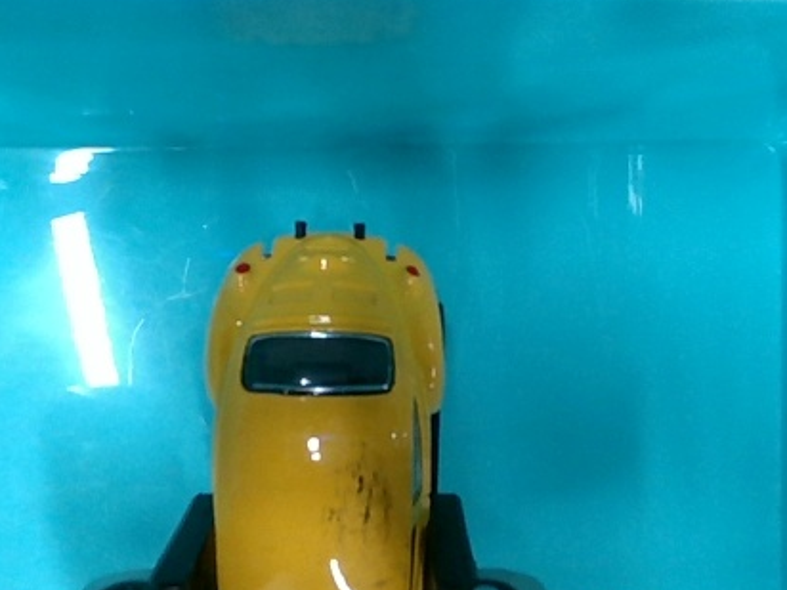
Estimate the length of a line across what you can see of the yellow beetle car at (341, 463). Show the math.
Physical size ~ 4.2 cm
Edge pixels: (214, 463), (436, 463)
Size in the image = 436 - 214 = 222 px
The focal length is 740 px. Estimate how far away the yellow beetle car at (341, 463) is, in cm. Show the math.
Distance = focal length * physical size / size in the image = 740 * 4.2 / 222 = 14.0 cm
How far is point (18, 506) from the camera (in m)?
0.164
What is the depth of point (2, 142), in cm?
15.6
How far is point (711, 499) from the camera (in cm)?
19.4
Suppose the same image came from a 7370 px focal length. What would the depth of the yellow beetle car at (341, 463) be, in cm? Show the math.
Distance = focal length * physical size / size in the image = 7370 * 4.2 / 222 = 139.4 cm
